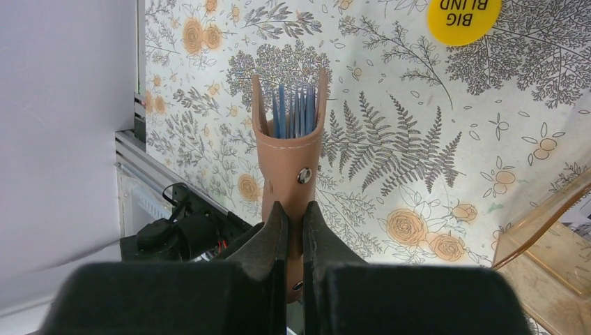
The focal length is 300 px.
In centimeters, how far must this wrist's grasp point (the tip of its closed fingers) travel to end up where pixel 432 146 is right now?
17.2

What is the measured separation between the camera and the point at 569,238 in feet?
0.742

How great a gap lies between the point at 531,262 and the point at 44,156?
0.706 m

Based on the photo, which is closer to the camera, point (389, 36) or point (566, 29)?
point (566, 29)

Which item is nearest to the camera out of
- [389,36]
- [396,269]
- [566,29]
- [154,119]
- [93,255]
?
[396,269]

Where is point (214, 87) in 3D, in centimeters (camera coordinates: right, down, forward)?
(-11.5, -11.3, 41.0)

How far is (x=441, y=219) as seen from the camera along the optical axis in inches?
10.96

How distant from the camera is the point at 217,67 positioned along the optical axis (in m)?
0.397

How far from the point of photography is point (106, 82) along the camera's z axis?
559mm

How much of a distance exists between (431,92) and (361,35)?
8.4 centimetres

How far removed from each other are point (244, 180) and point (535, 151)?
0.323 meters

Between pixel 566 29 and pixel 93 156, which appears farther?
pixel 93 156

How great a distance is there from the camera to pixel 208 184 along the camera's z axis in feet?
1.547

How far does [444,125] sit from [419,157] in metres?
0.036

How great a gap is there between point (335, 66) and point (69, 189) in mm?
581

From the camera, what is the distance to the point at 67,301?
3.1cm

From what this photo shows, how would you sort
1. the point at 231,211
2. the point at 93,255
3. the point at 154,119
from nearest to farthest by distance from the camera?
1. the point at 231,211
2. the point at 154,119
3. the point at 93,255

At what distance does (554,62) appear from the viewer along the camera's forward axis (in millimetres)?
207

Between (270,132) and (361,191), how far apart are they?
0.710 ft

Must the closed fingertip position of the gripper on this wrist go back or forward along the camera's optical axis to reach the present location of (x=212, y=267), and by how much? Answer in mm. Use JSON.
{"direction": "back", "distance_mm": 116}

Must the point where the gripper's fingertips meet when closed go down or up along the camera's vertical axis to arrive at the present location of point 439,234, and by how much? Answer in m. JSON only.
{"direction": "down", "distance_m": 0.042}

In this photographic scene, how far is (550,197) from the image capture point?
8.91 inches

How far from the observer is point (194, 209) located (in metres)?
0.495

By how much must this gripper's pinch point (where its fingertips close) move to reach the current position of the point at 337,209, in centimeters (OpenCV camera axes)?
(4.5, 2.6, 19.3)

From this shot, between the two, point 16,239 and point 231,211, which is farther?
point 16,239

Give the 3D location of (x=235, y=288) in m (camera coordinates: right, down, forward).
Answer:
(-0.007, 0.013, 0.033)

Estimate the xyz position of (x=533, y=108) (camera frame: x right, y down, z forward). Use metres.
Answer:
(0.173, -0.046, 0.219)
